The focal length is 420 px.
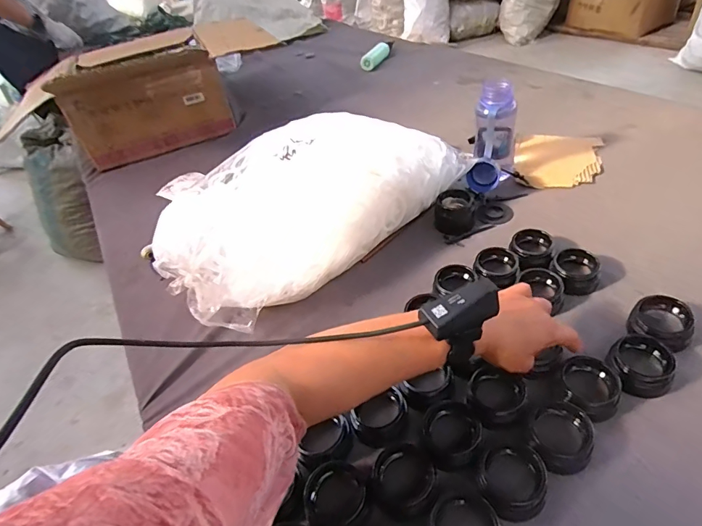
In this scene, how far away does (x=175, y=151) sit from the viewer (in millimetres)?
1205

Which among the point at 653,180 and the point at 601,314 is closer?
the point at 601,314

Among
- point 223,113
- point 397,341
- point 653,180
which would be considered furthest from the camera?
point 223,113

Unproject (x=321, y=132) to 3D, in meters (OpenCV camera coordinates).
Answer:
(-0.047, -0.214, 0.686)

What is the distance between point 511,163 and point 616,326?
1.308ft

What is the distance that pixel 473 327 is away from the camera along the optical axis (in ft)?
1.233

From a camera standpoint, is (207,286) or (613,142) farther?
(613,142)

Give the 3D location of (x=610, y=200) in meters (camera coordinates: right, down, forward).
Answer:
(0.456, -0.110, 0.713)

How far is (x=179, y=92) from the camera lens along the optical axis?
45.66 inches

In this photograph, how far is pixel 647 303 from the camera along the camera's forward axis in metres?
0.510

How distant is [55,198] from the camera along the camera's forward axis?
2060mm

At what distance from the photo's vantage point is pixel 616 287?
1.881ft

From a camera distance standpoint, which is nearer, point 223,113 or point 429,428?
point 429,428

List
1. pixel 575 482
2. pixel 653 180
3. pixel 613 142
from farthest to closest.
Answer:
pixel 613 142
pixel 653 180
pixel 575 482

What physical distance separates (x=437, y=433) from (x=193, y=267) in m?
0.427

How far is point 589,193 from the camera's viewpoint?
2.402 ft

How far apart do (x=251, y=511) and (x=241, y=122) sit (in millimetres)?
1167

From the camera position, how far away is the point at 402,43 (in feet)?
5.344

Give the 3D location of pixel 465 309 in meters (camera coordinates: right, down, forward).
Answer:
(0.099, 0.040, 0.357)

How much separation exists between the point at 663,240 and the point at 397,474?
1.811ft

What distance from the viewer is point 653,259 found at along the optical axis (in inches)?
24.04

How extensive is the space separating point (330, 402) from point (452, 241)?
0.407 metres

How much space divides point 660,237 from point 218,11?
2.132 m
